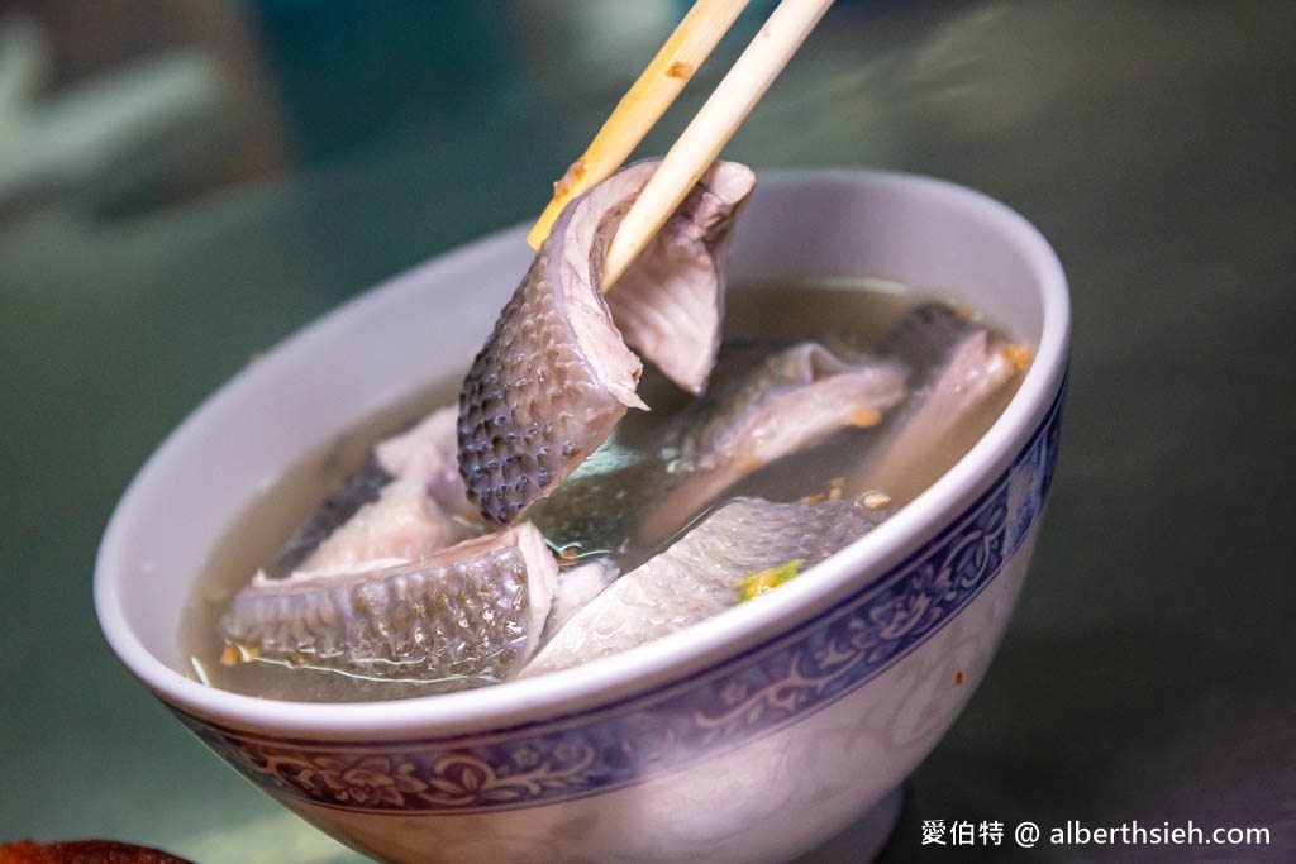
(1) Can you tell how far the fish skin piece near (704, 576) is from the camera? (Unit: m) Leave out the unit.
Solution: 0.309
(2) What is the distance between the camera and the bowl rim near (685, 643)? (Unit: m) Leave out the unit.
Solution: 0.270
